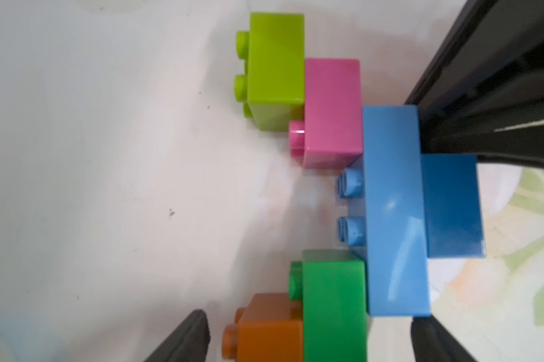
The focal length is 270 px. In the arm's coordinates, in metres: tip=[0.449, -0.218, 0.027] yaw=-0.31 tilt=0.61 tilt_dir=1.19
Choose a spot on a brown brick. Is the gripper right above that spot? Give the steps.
Brown brick: pixel (269, 356)
Going straight down, the gripper lands at: (312, 325)
Offset right in the picture ≈ -0.013 m
Offset up in the picture ≈ -0.004 m
Picture right, in the arm's axes = (cos(yaw), sin(yaw)) = (cos(-0.31), sin(-0.31)) = (0.952, -0.305)
Picture up, in the arm's axes = (-sin(yaw), cos(yaw)) = (0.305, 0.952)
Move = offset right * picture right + offset up * picture up = -0.013 * (0.952, -0.305) + (-0.004) * (0.305, 0.952) = (-0.014, 0.000) m
New position = tip + move = (0.449, -0.218) + (-0.014, 0.000) = (0.435, -0.218) m
Length of the move = sqrt((-0.014)^2 + 0.000^2) = 0.014 m
Lined up (within 0.02 m)? 0.014 < 0.02, so yes
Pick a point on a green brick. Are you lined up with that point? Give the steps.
Green brick: pixel (333, 316)
Going straight down, the gripper lands at: (312, 325)
Offset right in the picture ≈ 0.006 m
Offset up in the picture ≈ 0.006 m
Picture right, in the arm's axes = (cos(yaw), sin(yaw)) = (cos(-0.31), sin(-0.31)) = (0.952, -0.305)
Picture up, in the arm's axes = (-sin(yaw), cos(yaw)) = (0.305, 0.952)
Move = offset right * picture right + offset up * picture up = 0.006 * (0.952, -0.305) + 0.006 * (0.305, 0.952) = (0.008, 0.004) m
New position = tip + move = (0.449, -0.218) + (0.008, 0.004) = (0.457, -0.214) m
Length of the move = sqrt(0.008^2 + 0.004^2) = 0.009 m
Lined up (within 0.02 m)? 0.009 < 0.02, so yes
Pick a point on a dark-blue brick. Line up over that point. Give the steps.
Dark-blue brick: pixel (452, 207)
Going straight down, the gripper lands at: (312, 325)
Offset right in the picture ≈ 0.048 m
Offset up in the picture ≈ 0.038 m
Picture right, in the arm's axes = (cos(yaw), sin(yaw)) = (cos(-0.31), sin(-0.31)) = (0.952, -0.305)
Picture up, in the arm's axes = (-sin(yaw), cos(yaw)) = (0.305, 0.952)
Move = offset right * picture right + offset up * picture up = 0.048 * (0.952, -0.305) + 0.038 * (0.305, 0.952) = (0.057, 0.022) m
New position = tip + move = (0.449, -0.218) + (0.057, 0.022) = (0.506, -0.196) m
Length of the move = sqrt(0.057^2 + 0.022^2) = 0.061 m
Lined up to begin with (within 0.02 m)? 0.061 >= 0.02, so no
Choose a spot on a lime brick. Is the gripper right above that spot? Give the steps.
Lime brick: pixel (275, 65)
Going straight down, the gripper lands at: (312, 325)
Offset right in the picture ≈ -0.014 m
Offset up in the picture ≈ 0.088 m
Picture right, in the arm's axes = (cos(yaw), sin(yaw)) = (cos(-0.31), sin(-0.31)) = (0.952, -0.305)
Picture up, in the arm's axes = (-sin(yaw), cos(yaw)) = (0.305, 0.952)
Move = offset right * picture right + offset up * picture up = -0.014 * (0.952, -0.305) + 0.088 * (0.305, 0.952) = (0.014, 0.088) m
New position = tip + move = (0.449, -0.218) + (0.014, 0.088) = (0.463, -0.130) m
Length of the move = sqrt(0.014^2 + 0.088^2) = 0.089 m
Lined up (within 0.02 m)? 0.089 >= 0.02, so no
